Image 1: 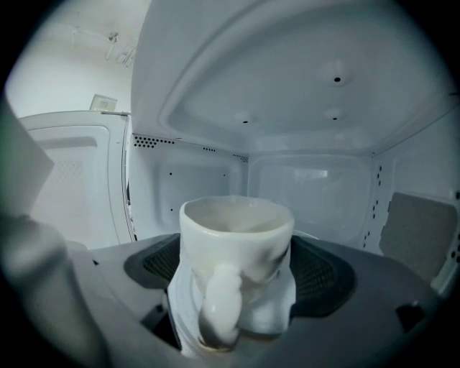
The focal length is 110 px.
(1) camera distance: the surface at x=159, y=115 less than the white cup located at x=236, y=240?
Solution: no
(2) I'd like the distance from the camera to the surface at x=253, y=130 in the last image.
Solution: about 6.8 inches
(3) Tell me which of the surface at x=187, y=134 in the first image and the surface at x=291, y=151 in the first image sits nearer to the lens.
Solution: the surface at x=187, y=134 in the first image
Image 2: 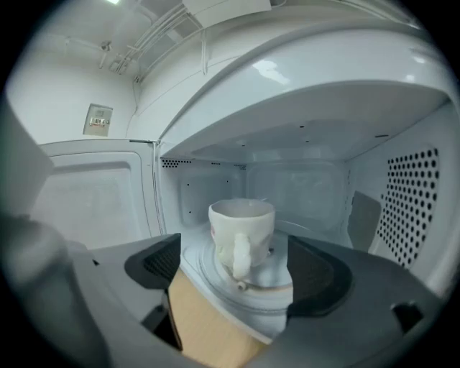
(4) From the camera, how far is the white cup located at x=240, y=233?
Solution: about 4.7 inches
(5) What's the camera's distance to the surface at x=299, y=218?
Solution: about 10.2 inches
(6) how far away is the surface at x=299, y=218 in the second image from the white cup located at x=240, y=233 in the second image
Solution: about 8.8 inches
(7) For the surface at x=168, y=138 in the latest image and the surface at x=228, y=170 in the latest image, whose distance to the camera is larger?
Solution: the surface at x=228, y=170 in the latest image
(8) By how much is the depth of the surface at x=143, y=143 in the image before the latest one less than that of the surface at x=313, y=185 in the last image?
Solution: 4.2 inches
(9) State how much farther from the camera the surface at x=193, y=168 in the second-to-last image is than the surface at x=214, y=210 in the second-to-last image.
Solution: about 3.8 inches
